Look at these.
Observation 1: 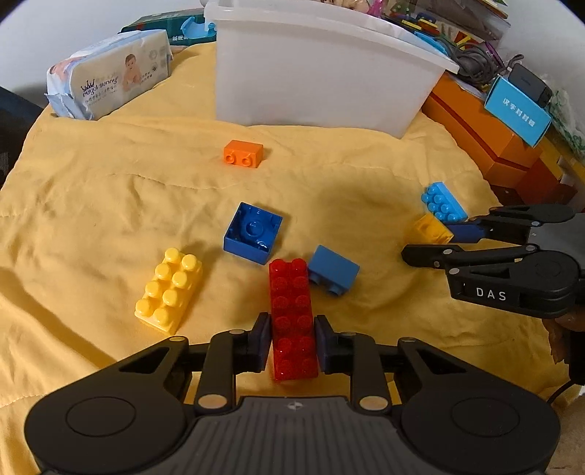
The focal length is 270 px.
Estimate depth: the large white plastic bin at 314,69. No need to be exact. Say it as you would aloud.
twenty-one centimetres
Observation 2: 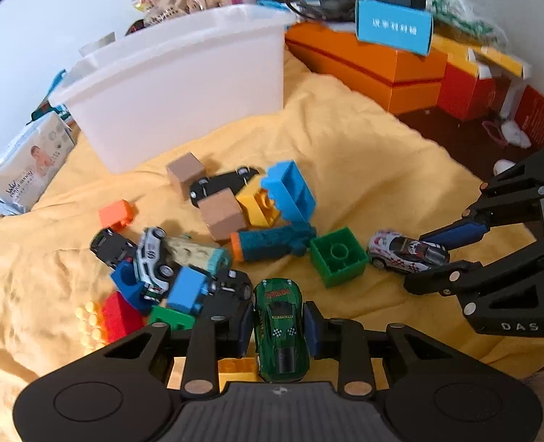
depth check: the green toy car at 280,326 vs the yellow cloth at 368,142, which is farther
the yellow cloth
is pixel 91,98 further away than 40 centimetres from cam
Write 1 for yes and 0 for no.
0
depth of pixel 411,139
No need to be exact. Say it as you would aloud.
twenty-seven centimetres
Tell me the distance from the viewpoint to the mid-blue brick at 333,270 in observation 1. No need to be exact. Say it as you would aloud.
seventeen centimetres
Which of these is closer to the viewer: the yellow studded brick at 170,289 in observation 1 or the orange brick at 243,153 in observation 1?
the yellow studded brick
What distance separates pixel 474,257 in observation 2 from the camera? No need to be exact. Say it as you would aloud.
eighteen centimetres
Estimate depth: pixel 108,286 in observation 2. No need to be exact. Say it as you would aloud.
nineteen centimetres
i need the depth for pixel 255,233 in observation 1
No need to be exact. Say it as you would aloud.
eighteen centimetres
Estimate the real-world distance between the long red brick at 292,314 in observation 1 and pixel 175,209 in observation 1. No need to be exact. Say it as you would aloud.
twelve centimetres
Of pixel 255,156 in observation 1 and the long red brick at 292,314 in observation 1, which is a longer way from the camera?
pixel 255,156 in observation 1
